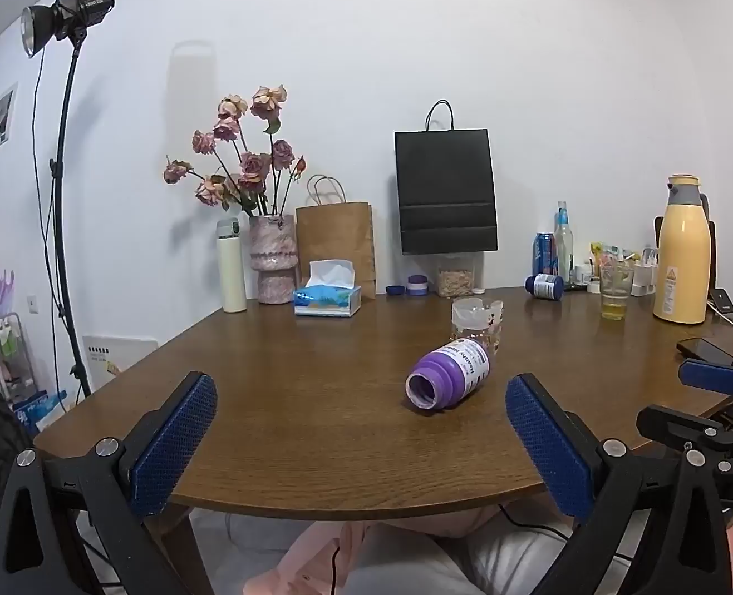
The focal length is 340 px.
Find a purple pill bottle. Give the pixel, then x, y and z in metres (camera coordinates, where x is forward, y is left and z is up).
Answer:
[447,376], at (0.337, -0.083, -0.081)

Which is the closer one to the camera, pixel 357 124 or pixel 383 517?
pixel 383 517

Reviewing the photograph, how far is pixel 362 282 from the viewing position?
91.9 cm

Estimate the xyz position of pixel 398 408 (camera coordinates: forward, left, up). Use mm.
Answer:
(367, -35, -124)

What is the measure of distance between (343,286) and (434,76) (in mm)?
696

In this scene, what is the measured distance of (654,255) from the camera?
0.899 metres

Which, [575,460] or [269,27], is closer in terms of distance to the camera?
[575,460]

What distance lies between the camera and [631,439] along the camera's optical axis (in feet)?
0.780

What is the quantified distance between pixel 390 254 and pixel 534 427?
0.910 meters

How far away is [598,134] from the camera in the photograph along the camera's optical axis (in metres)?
0.891

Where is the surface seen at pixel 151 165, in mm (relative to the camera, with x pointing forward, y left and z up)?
(915, 718, 429)

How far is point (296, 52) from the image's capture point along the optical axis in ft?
2.781

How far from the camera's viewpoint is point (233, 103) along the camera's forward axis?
0.687m

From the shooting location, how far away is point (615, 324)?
56.1cm

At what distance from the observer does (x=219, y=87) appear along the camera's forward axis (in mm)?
867

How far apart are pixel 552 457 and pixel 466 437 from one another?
24.7 centimetres

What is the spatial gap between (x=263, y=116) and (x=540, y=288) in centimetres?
77.9

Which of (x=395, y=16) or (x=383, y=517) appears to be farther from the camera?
(x=395, y=16)
